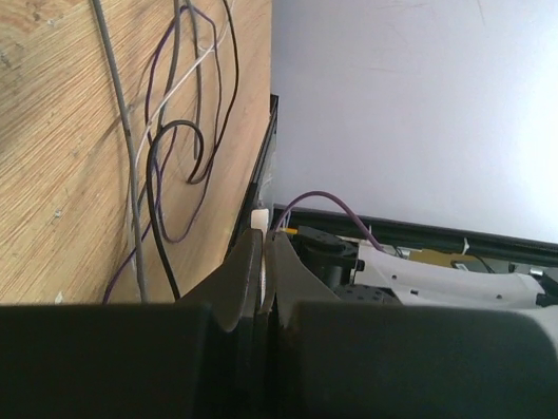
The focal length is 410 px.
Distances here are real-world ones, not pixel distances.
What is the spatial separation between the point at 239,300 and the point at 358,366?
2.09 inches

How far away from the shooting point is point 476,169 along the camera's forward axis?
75.9cm

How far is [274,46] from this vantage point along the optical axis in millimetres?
653

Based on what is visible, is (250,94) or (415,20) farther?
(415,20)

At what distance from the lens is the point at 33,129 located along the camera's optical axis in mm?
131

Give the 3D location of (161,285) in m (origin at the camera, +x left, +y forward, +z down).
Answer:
(0.078, 0.274, 0.050)

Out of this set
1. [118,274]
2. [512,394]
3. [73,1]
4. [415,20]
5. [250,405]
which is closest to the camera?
[512,394]

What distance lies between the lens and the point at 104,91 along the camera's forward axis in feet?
0.560

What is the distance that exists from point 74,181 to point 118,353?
0.147 meters

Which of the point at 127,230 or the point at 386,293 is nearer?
the point at 127,230

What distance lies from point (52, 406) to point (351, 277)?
1.546ft

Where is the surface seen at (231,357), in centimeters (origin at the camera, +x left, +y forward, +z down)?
(0.5, 4.8, 1.7)

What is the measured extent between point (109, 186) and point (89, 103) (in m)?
0.042

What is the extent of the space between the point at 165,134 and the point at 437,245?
76.4 centimetres

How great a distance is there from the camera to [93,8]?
0.500ft

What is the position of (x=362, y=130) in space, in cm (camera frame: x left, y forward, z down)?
(-14.7, 73.5, -14.1)

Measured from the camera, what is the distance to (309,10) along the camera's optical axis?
1.993 feet

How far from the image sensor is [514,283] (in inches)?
18.50

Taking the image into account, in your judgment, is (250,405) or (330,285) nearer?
(250,405)

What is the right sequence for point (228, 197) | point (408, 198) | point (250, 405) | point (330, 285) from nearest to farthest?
point (250, 405) → point (228, 197) → point (330, 285) → point (408, 198)

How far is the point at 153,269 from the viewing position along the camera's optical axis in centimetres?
25.3

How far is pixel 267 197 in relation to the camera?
2.404 ft

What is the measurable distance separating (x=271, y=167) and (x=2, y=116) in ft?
2.058
